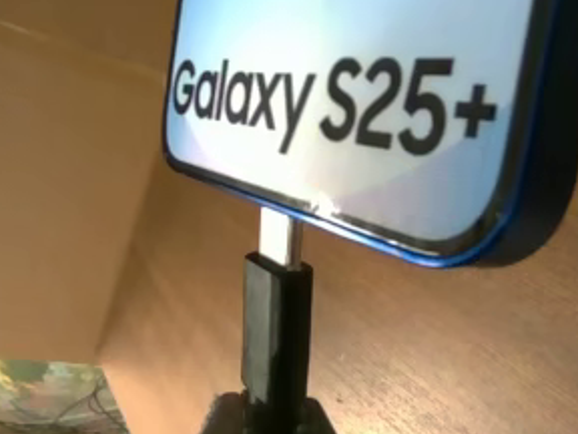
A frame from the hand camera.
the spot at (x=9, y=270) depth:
817 mm
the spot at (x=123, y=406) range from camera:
759 mm
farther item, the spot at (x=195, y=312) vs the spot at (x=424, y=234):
The spot at (x=195, y=312)
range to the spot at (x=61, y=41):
756 mm
